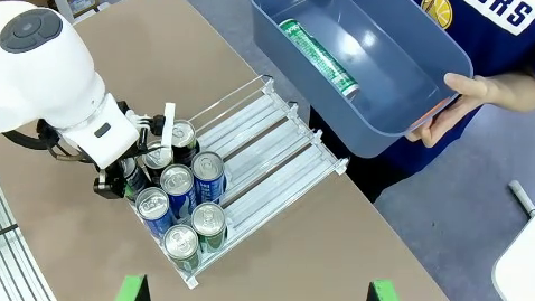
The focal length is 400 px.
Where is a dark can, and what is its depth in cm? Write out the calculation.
Position in the image: (153, 204)
Endpoints: (144, 219), (169, 203)
Apparent size = sqrt((169 - 144)^2 + (219 - 203)^2) = 30 px
Actual size: about 4.6 cm
Distance = focal length * actual size / apparent size = 400 * 4.6 / 30 = 61.3 cm
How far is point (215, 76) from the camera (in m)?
0.86
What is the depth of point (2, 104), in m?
0.37
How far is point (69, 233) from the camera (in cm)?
70.8
